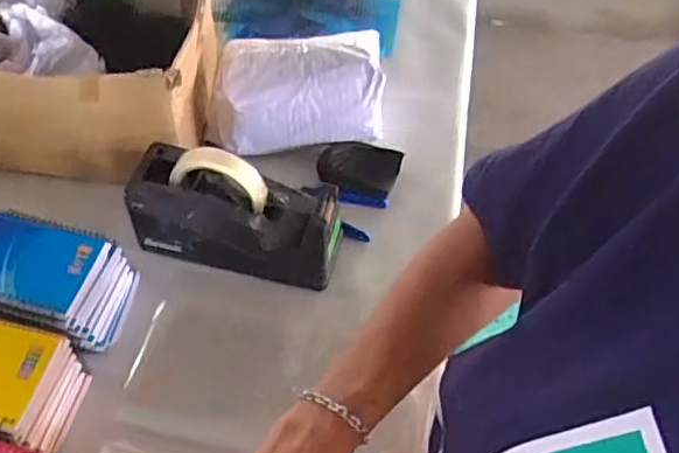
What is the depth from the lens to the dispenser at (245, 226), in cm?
66.5
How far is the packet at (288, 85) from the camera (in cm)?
76.6
